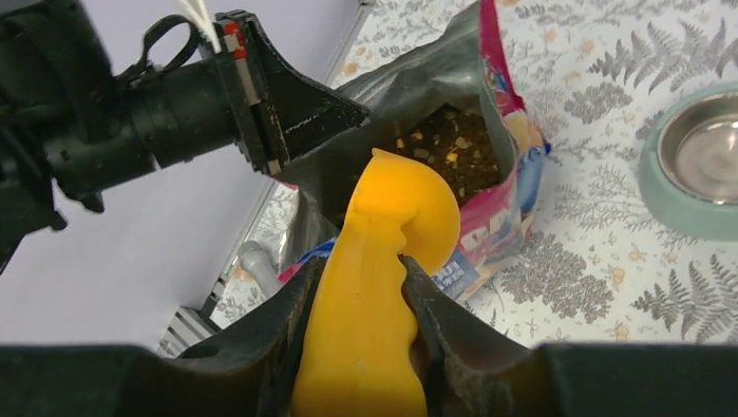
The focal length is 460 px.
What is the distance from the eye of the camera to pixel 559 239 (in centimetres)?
53.1

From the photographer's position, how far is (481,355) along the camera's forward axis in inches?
2.85

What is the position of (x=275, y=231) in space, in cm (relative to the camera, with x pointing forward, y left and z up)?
(79.2, 16.3, -4.0)

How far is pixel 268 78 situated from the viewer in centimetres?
29.4

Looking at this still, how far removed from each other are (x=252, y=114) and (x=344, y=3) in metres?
0.728

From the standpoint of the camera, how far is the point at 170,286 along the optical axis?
32.69 inches

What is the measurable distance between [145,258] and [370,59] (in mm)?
524

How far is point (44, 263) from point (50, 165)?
0.516 m

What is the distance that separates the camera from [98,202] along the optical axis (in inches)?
11.41

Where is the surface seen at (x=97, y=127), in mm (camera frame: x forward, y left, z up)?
(254, 153, 46)

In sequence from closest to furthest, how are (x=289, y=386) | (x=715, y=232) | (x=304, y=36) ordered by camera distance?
1. (x=289, y=386)
2. (x=715, y=232)
3. (x=304, y=36)

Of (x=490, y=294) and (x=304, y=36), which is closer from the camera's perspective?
(x=490, y=294)

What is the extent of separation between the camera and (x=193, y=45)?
0.933ft

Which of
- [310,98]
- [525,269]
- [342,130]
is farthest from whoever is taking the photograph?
[525,269]

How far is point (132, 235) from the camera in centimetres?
75.0

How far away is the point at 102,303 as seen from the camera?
74.7 centimetres

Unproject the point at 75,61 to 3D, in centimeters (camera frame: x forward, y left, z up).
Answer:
(22.9, 15.0, 7.5)

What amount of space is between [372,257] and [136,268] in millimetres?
763

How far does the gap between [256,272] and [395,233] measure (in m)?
0.608

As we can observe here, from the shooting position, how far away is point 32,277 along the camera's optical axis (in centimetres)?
65.8

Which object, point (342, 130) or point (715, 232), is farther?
point (715, 232)

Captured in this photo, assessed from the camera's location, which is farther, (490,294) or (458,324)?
(490,294)

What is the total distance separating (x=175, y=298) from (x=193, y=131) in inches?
25.87
